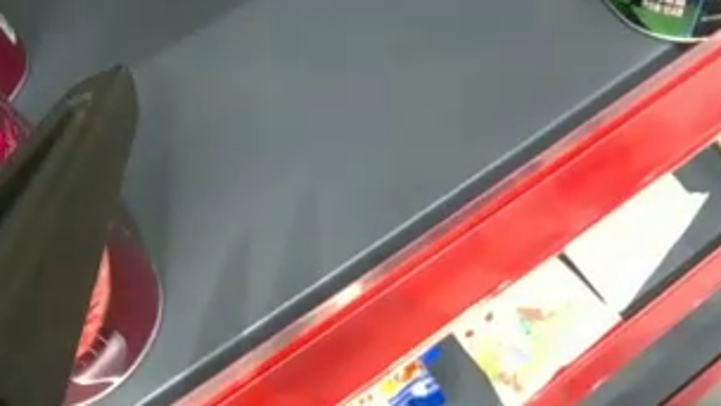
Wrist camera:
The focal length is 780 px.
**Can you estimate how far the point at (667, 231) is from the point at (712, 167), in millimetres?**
Best guess: 99 mm.

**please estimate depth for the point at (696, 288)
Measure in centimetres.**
About 67.9 cm from the camera.

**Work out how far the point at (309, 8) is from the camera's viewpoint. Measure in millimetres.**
Roughly 334 mm.

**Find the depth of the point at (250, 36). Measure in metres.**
Maybe 0.331 m.

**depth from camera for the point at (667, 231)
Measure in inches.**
The camera is 26.5 in from the point at (667, 231).

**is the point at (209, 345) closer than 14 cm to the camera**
no

